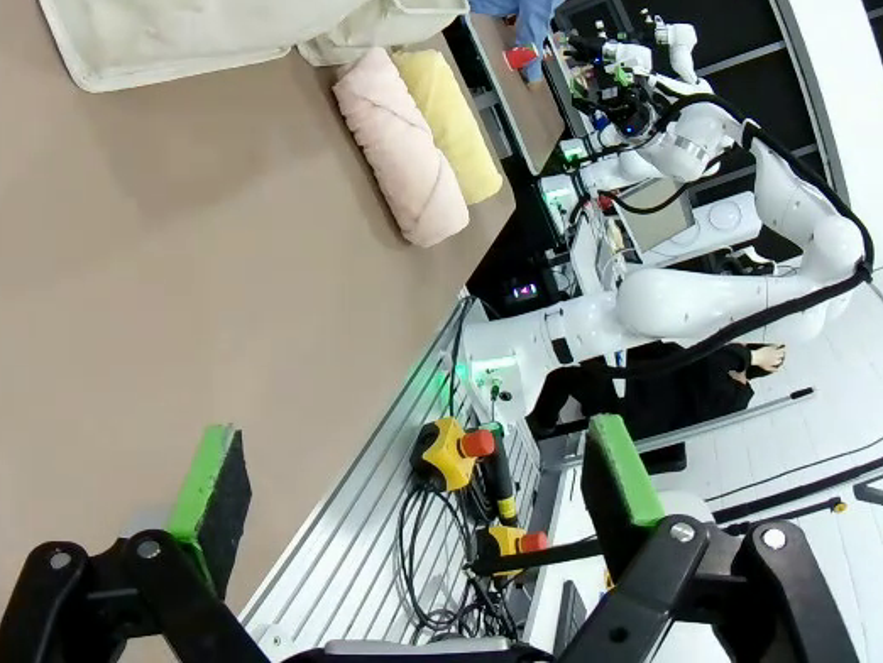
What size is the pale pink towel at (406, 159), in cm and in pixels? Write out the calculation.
True size ≈ 20.7 cm
Edge pixels: (357, 62), (445, 237)
Size in the image = √((445 - 357)² + (237 - 62)²) = 196 px
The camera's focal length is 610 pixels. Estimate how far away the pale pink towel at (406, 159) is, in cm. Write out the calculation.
Depth = focal length · true size / size in the image = 610 · 20.7 / 196 = 64.4 cm
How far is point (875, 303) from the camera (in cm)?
303.8
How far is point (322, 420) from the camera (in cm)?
45.3
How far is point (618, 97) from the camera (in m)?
1.064
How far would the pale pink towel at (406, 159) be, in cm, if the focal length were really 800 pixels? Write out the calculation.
Depth = focal length · true size / size in the image = 800 · 20.7 / 196 = 84.5 cm
